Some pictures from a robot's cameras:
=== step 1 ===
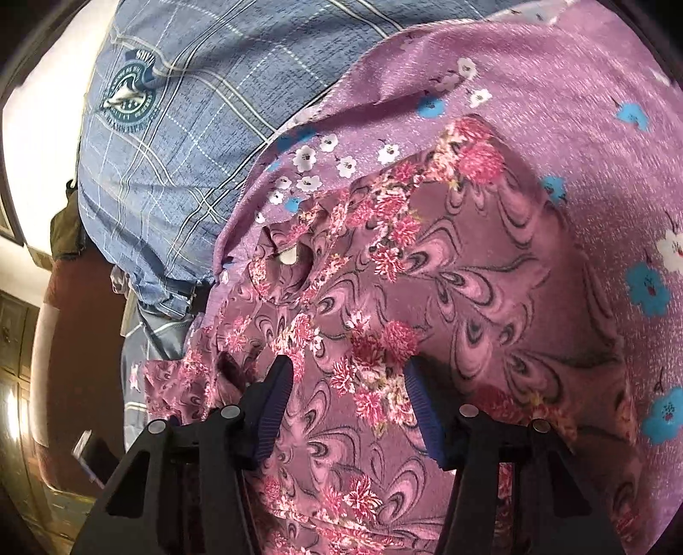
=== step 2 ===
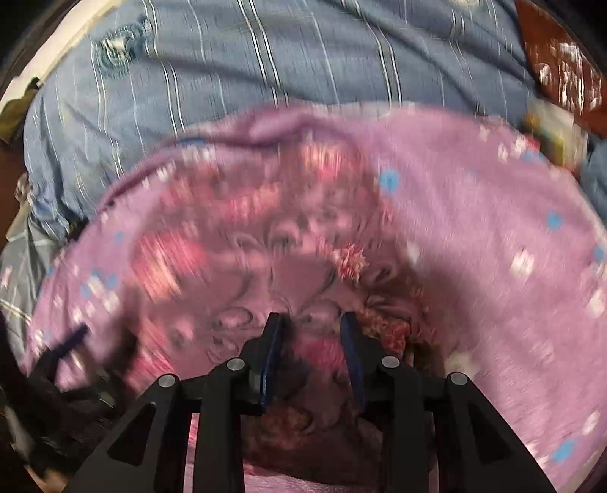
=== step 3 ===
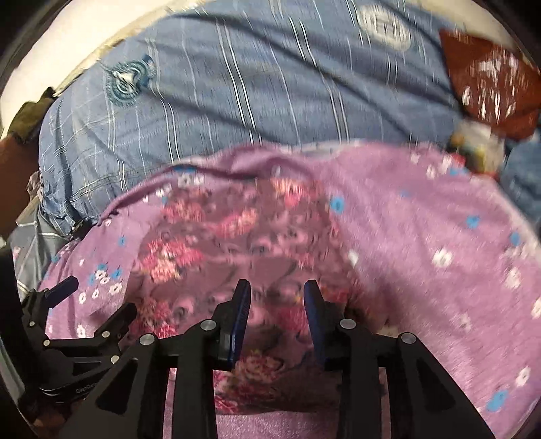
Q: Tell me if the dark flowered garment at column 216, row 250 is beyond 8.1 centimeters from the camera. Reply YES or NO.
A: YES
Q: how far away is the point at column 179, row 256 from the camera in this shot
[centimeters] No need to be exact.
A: The camera is 19 centimeters from the point at column 179, row 256.
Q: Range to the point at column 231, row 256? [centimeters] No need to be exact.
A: That's 18 centimeters.
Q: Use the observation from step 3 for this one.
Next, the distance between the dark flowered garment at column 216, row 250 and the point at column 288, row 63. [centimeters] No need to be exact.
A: ~32 centimeters
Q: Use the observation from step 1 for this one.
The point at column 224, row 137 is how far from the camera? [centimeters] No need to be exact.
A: Close to 23 centimeters.
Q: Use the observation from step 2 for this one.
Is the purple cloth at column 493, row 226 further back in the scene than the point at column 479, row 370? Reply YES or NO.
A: YES
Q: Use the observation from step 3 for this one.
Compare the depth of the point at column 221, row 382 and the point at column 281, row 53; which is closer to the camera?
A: Pretty sure it's the point at column 221, row 382.
